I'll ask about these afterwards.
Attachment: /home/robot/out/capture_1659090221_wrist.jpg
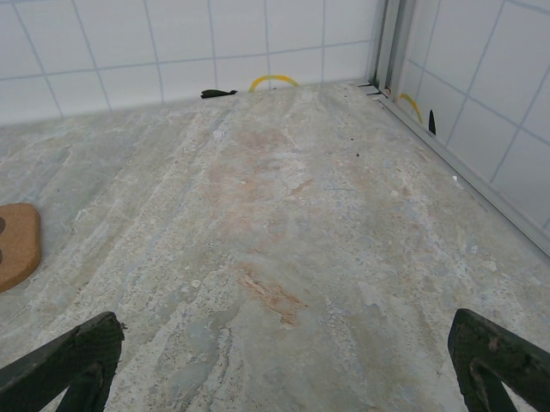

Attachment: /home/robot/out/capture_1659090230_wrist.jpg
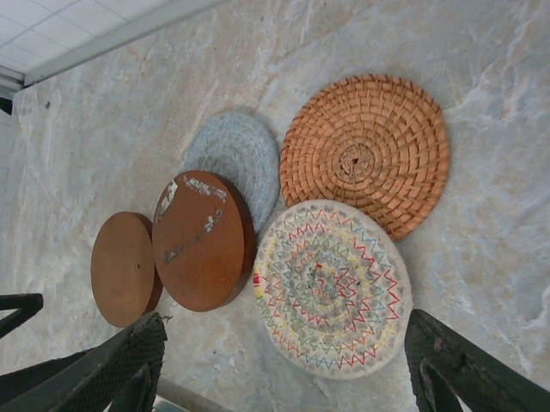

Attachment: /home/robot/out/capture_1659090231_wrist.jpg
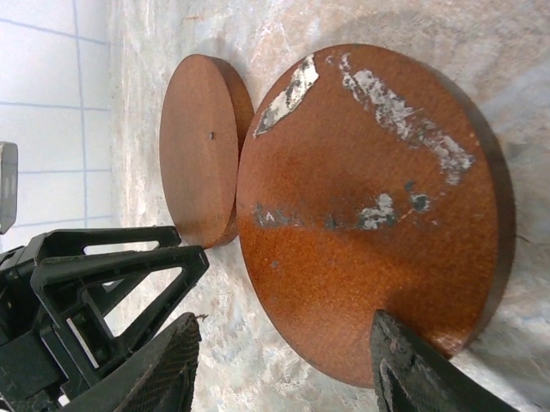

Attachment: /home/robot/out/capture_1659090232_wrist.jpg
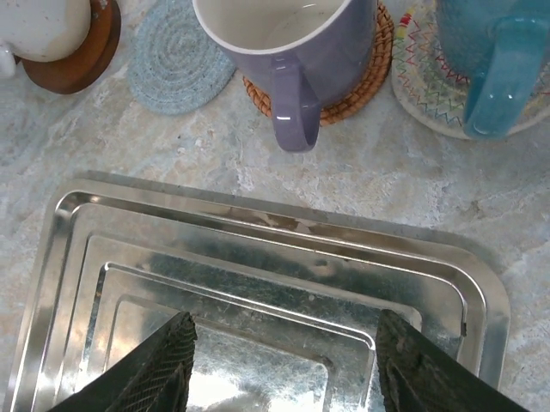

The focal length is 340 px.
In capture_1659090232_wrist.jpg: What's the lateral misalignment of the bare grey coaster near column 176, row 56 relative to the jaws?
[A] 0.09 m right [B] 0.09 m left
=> [B] 0.09 m left
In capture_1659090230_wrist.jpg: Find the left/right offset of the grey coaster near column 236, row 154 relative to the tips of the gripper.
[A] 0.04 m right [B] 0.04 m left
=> [B] 0.04 m left
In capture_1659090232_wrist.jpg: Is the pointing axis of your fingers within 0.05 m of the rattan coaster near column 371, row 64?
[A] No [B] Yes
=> [A] No
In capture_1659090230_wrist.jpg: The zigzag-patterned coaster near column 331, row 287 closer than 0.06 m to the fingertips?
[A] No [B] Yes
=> [A] No
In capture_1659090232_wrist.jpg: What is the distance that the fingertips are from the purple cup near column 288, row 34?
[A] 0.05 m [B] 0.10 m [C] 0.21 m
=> [C] 0.21 m
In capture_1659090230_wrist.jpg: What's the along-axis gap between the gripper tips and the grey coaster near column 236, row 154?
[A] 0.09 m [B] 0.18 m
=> [B] 0.18 m
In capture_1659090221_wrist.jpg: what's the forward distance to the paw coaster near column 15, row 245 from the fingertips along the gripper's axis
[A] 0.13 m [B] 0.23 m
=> [A] 0.13 m
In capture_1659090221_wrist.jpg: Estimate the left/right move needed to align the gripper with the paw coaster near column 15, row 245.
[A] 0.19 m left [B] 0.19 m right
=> [A] 0.19 m left
